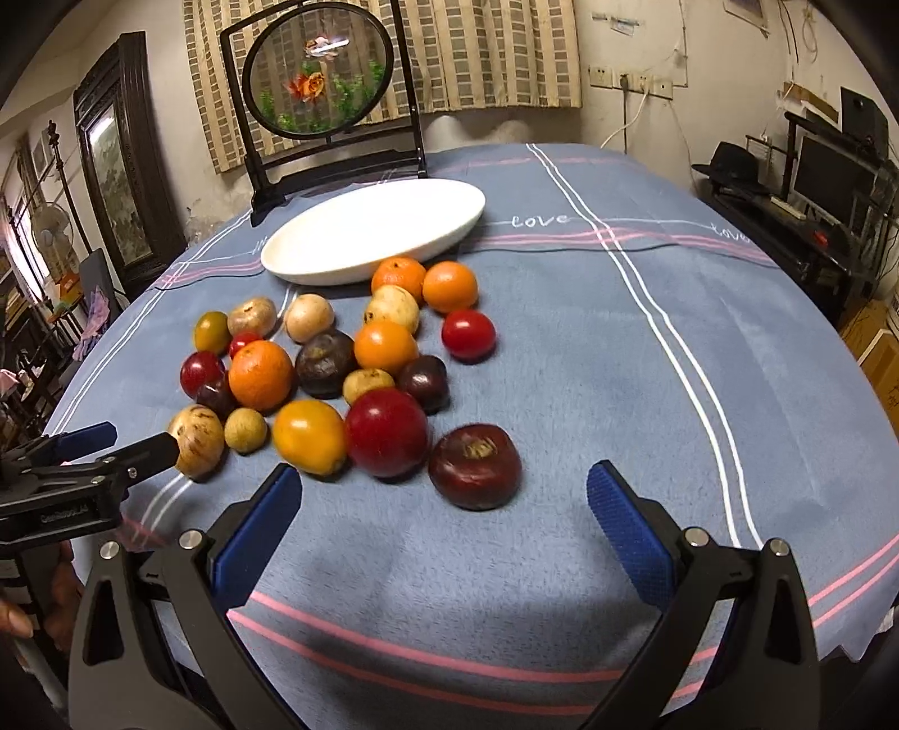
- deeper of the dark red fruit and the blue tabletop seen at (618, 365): the blue tabletop
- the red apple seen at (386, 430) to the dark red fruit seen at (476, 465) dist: 0.040 meters
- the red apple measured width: 0.037 meters
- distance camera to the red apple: 0.143 meters
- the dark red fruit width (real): 0.038 meters
